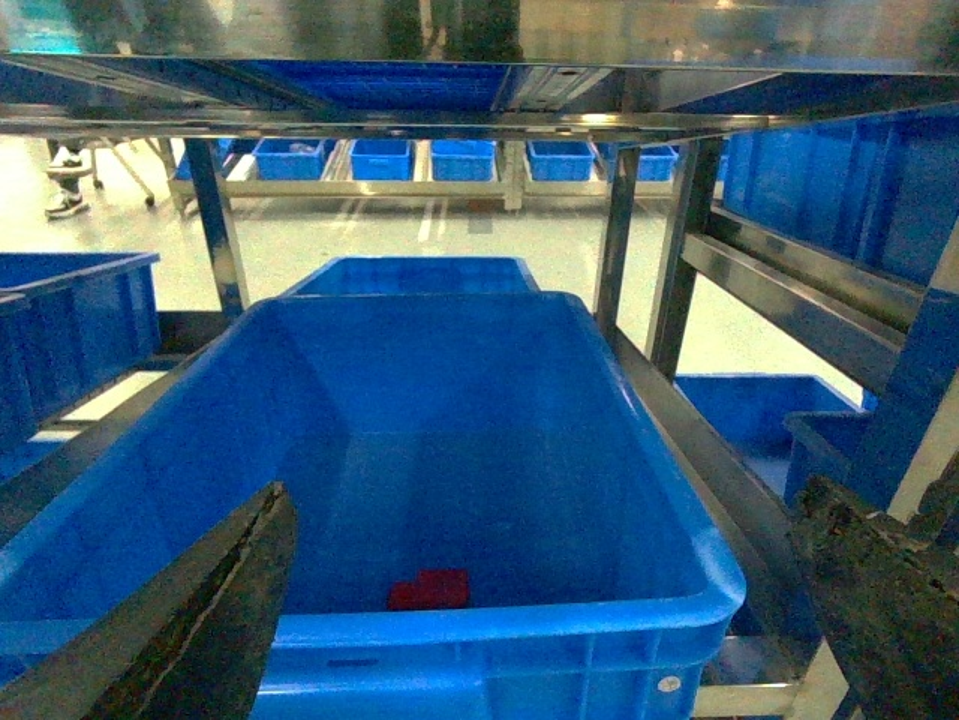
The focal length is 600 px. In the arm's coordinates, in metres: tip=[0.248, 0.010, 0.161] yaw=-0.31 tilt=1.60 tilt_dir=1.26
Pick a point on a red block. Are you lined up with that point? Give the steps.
Red block: at (429, 590)
Where the gripper would land, going straight down: below the picture
Error right in the picture ≈ -0.047 m
Error up in the picture ≈ 0.230 m
Picture right, in the arm's axes = (cos(yaw), sin(yaw)) = (cos(-0.31), sin(-0.31)) = (0.952, -0.305)
Picture up, in the arm's axes = (-sin(yaw), cos(yaw)) = (0.305, 0.952)
Move = error right · picture right + error up · picture up = -0.047 · (0.952, -0.305) + 0.230 · (0.305, 0.952) = (0.025, 0.233) m
Target = tip + move = (0.248, 0.010) + (0.025, 0.233) = (0.273, 0.243) m
Distance to move = √(0.025² + 0.233²) = 0.234 m
Lined up (within 0.02 m)? 0.234 ≥ 0.02, so no
